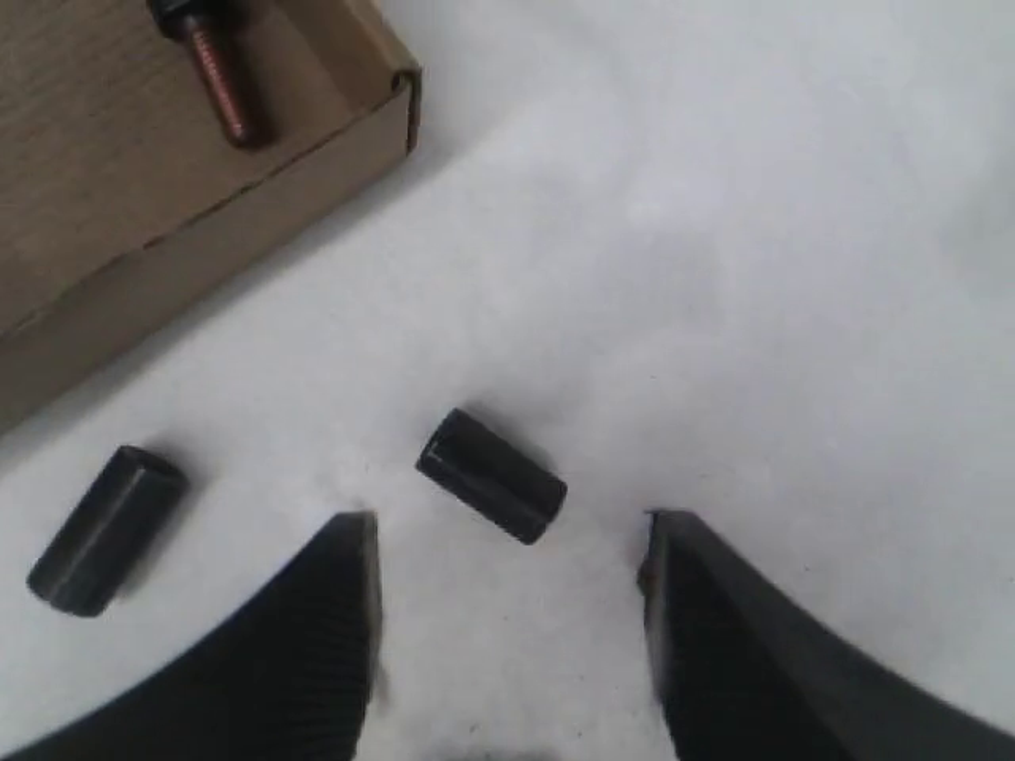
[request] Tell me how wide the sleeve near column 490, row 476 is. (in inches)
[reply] roughly 0.7 in
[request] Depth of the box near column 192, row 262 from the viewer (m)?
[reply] 0.156 m.
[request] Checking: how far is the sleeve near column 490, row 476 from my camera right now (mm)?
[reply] 181 mm from the camera.
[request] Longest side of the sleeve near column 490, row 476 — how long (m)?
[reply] Looks like 0.034 m.
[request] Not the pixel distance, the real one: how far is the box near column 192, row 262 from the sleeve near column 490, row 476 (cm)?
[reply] Straight line: 7.9 cm.
